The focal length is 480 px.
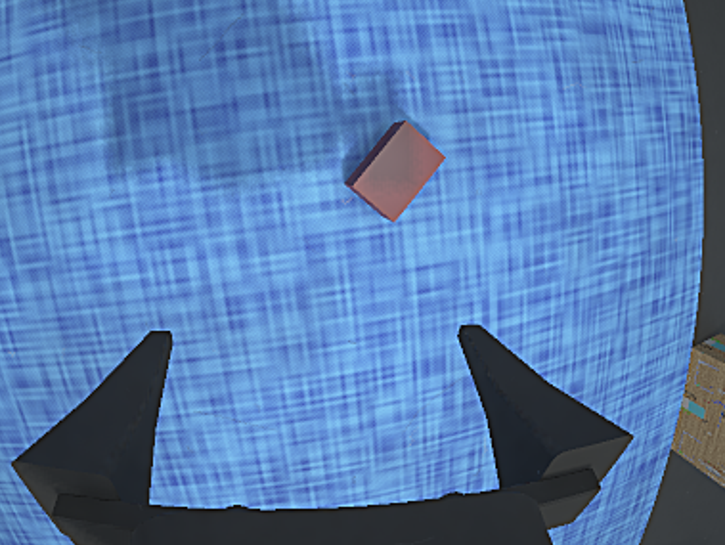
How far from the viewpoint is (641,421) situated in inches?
11.41

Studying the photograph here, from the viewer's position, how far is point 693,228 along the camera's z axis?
0.858 ft

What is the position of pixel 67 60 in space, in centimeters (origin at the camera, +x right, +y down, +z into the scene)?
(-12.3, -8.8, 16.1)

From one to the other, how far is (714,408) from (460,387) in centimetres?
183.2

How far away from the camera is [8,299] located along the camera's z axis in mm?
178

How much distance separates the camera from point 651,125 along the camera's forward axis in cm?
23.6

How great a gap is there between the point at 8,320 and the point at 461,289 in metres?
0.22

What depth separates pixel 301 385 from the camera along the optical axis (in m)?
0.22

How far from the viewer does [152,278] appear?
0.631 feet

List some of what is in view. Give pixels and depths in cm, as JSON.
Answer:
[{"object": "block", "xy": [395, 171], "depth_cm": 18.9}]

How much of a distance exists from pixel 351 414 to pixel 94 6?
0.731 feet

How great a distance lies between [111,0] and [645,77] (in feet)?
0.92

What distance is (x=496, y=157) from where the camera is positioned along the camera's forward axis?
0.22 meters

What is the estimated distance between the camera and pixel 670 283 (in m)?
0.27

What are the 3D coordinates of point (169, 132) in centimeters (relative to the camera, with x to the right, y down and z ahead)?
(-7.9, -5.7, 17.9)
